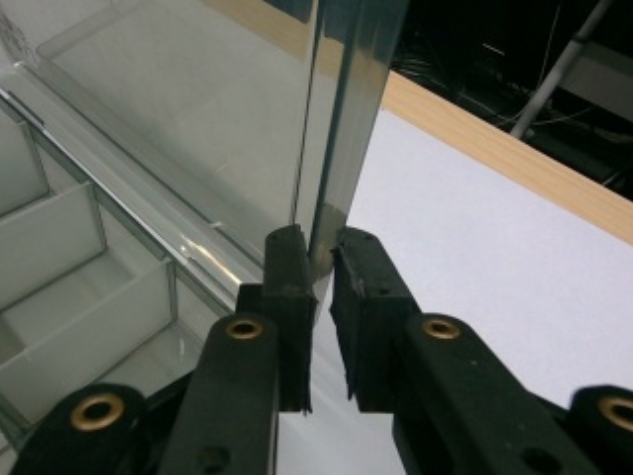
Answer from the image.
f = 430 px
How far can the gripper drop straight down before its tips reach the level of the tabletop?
7.5cm
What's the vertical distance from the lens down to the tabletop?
16.2cm
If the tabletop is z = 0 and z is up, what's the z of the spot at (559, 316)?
0.0cm
